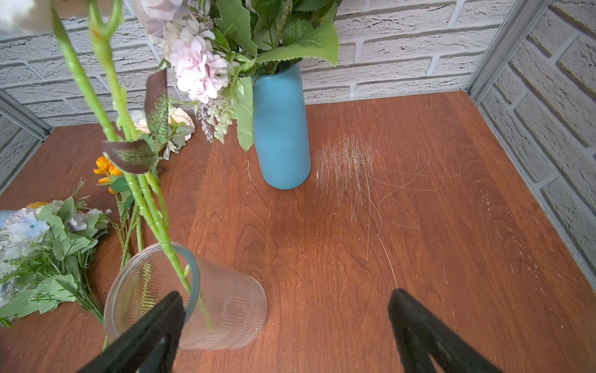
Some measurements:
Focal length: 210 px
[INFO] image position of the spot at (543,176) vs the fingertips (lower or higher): Higher.
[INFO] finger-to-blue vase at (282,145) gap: 237 mm.
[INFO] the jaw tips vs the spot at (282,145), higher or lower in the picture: Lower.
